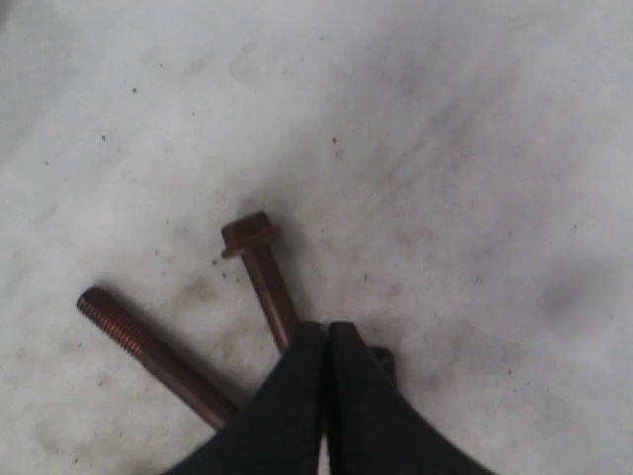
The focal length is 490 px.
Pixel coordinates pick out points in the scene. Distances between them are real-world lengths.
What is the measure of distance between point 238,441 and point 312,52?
0.125 meters

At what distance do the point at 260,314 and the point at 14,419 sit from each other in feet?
0.302

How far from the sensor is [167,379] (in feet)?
0.519

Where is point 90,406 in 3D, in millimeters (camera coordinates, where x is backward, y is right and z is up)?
(-168, -77, -65)

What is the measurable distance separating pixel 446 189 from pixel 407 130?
0.077 feet

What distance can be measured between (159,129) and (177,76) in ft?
0.059

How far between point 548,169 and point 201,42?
0.396ft

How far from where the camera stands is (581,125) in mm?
160

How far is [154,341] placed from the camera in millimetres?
160

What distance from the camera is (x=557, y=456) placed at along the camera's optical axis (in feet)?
0.549

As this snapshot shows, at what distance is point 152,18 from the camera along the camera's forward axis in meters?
0.159

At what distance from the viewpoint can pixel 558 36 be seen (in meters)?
0.158

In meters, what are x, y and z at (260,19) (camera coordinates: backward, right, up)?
(-0.159, -0.018, 0.064)

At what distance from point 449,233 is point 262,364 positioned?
7.7 cm

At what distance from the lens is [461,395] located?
16.7cm

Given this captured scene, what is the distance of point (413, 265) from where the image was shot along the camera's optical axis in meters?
0.164

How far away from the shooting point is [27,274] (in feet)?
0.544

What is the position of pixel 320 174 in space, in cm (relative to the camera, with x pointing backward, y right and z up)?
(-16.2, 0.1, 1.4)
